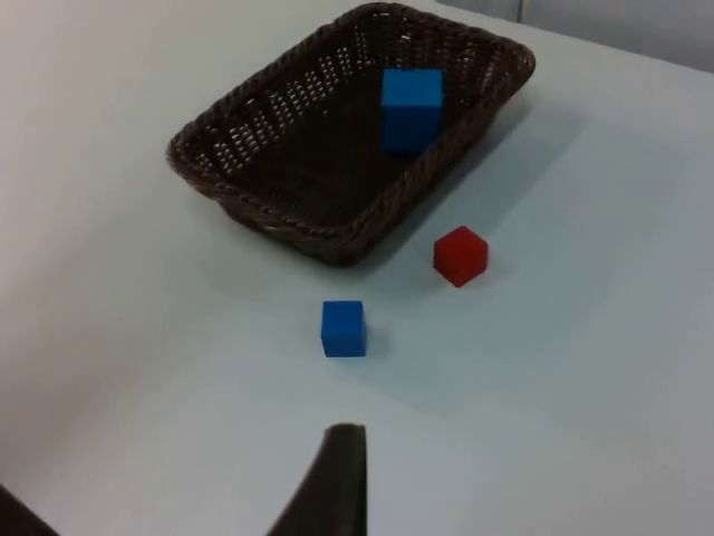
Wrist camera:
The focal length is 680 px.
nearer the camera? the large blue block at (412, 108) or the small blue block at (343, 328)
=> the small blue block
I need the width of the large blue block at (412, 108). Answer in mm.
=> 49mm
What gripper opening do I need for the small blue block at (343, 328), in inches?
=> 1.2in
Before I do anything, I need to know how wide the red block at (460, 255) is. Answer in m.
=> 0.041m
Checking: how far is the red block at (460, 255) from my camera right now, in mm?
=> 499mm
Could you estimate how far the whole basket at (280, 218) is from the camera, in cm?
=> 48.9cm
